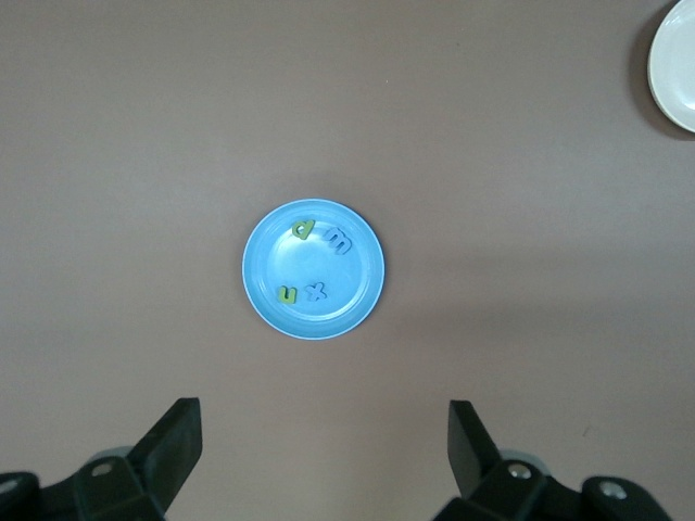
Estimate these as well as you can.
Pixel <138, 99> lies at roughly 23.3in from the camera.
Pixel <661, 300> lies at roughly 24.3in from the camera.
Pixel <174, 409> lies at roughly 5.5in from the camera.
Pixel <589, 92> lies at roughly 23.1in from the camera.
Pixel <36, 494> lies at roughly 3.9in from the camera.
